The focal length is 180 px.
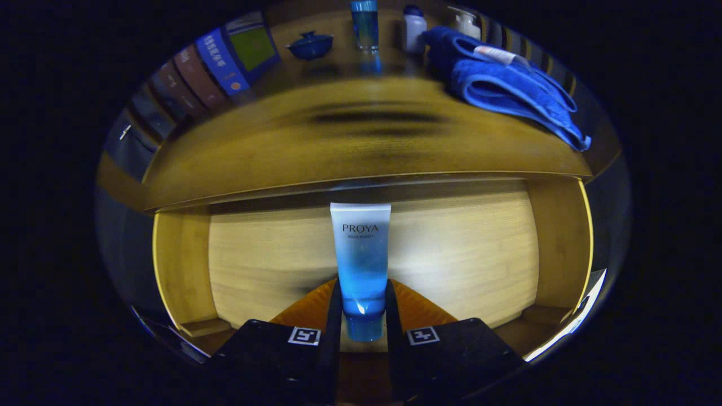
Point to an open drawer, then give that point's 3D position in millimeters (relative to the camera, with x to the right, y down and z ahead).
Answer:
[254, 259], at (-130, 66, 182)

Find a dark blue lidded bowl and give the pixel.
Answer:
(310, 45)

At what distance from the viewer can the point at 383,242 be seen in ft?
0.36

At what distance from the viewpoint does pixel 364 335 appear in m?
0.11

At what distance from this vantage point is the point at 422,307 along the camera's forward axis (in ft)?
0.29

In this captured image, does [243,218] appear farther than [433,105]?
Yes

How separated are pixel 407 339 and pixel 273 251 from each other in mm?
175

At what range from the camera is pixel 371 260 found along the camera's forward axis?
4.44 inches

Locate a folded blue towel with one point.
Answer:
(502, 84)

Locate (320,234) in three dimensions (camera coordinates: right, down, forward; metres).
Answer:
(-0.046, 0.028, 0.186)

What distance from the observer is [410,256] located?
172 millimetres

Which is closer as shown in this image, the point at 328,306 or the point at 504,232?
the point at 328,306

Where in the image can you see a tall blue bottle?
[365, 25]

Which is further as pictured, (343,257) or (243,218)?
(243,218)

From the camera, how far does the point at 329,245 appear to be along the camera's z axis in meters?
0.18

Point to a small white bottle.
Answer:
(414, 28)

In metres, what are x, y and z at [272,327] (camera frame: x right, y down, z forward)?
(-0.041, 0.060, 0.058)

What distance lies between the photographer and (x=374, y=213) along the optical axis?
0.348ft

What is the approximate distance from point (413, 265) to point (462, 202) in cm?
9.5

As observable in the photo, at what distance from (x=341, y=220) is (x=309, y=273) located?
105 mm

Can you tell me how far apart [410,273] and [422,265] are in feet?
0.05

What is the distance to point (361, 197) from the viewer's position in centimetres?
19.2

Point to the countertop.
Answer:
[361, 141]
